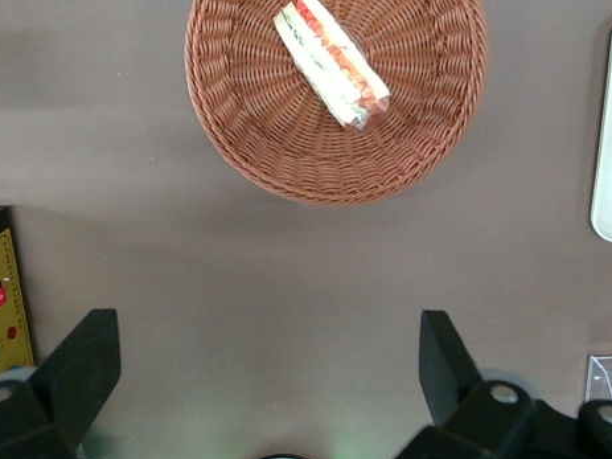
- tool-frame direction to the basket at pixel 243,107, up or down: up
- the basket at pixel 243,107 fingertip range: 40.4 cm
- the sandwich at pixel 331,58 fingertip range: 32.5 cm
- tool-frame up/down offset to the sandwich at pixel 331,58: 8.6 cm up
